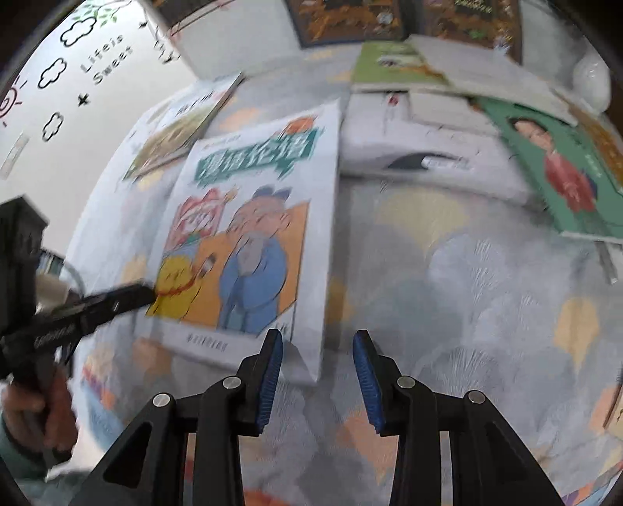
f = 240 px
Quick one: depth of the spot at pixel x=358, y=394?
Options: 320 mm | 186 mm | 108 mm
108 mm
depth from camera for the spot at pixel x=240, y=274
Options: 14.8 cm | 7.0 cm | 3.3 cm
14.8 cm
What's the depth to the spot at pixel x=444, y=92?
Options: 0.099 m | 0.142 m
0.142 m
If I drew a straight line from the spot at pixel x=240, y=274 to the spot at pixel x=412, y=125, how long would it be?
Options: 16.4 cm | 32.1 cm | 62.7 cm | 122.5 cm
16.4 cm
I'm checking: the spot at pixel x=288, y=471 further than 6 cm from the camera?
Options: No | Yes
Yes
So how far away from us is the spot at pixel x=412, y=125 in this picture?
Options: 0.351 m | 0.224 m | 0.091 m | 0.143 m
0.143 m
